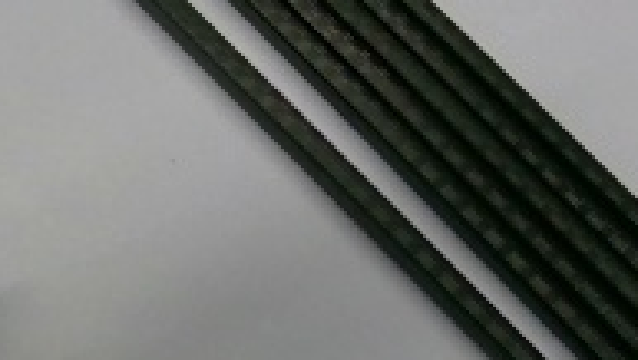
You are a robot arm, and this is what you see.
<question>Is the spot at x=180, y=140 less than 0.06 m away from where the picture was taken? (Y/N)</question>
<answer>N</answer>
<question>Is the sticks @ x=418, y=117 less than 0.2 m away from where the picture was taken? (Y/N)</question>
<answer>Y</answer>
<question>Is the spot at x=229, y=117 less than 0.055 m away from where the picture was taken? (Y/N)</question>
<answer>N</answer>
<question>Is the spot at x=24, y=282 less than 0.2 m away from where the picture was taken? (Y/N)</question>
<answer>Y</answer>
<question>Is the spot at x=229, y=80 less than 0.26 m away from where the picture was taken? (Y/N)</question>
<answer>Y</answer>
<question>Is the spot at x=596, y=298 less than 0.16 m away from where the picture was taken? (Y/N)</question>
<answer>Y</answer>
